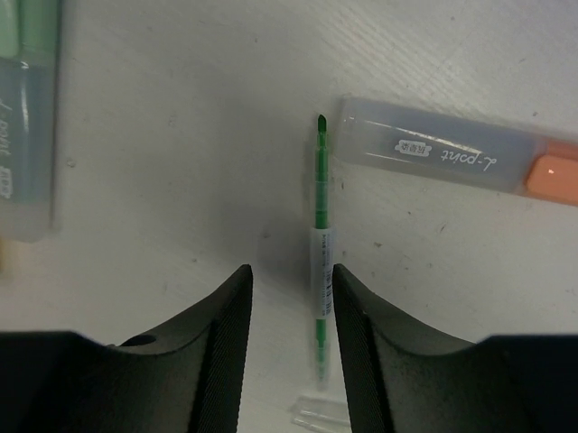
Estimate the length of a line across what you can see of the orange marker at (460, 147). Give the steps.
Physical size ≈ 2.3 cm
Opposite edges: (454, 181), (466, 120)
Size in pixels = √((466 − 454)² + (181 − 120)²) = 62 px
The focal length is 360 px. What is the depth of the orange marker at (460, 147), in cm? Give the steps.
Depth = focal length × physical size / size in pixels = 360 × 2.3 / 62 = 13.4 cm
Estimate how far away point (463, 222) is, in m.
0.16
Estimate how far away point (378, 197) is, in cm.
15.1
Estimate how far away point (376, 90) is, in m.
0.13
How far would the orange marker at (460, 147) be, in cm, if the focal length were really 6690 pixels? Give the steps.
Depth = focal length × physical size / size in pixels = 6690 × 2.3 / 62 = 248.2 cm
